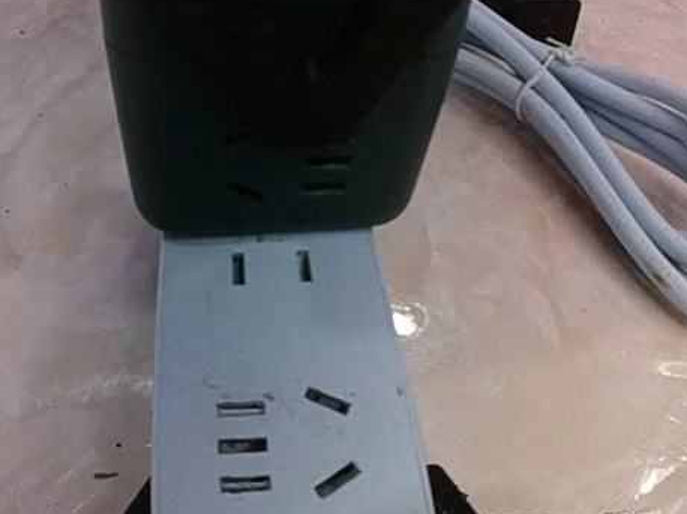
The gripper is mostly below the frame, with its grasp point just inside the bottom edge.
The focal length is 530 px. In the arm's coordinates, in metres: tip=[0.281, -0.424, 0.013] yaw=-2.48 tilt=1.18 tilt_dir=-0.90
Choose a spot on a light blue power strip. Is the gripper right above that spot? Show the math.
Light blue power strip: pixel (287, 366)
Going straight down, the gripper lands at: (294, 493)
Gap right in the picture ≈ 0.001 m
Gap up in the picture ≈ 0.017 m
Picture right, in the arm's axes = (cos(yaw), sin(yaw)) = (cos(-2.48), sin(-2.48)) = (-0.789, -0.614)
Picture up, in the arm's axes = (-sin(yaw), cos(yaw)) = (0.614, -0.789)
Move = gap right × picture right + gap up × picture up = 0.001 × (-0.789, -0.614) + 0.017 × (0.614, -0.789) = (0.010, -0.014) m
New position = tip + move = (0.281, -0.424) + (0.010, -0.014) = (0.291, -0.438) m
Distance to move = √(0.010² + (-0.014)²) = 0.017 m
Lined up (within 0.02 m)? 0.017 < 0.02, so yes
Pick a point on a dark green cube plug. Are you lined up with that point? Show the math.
Dark green cube plug: pixel (174, 126)
Going straight down, the gripper lands at: (294, 493)
Gap right in the picture ≈ -0.015 m
Gap up in the picture ≈ 0.044 m
Picture right, in the arm's axes = (cos(yaw), sin(yaw)) = (cos(-2.48), sin(-2.48)) = (-0.789, -0.614)
Picture up, in the arm's axes = (-sin(yaw), cos(yaw)) = (0.614, -0.789)
Move = gap right × picture right + gap up × picture up = -0.015 × (-0.789, -0.614) + 0.044 × (0.614, -0.789) = (0.039, -0.026) m
New position = tip + move = (0.281, -0.424) + (0.039, -0.026) = (0.320, -0.450) m
Distance to move = √(0.039² + (-0.026)²) = 0.047 m
Lined up (within 0.02 m)? 0.047 ≥ 0.02, so no
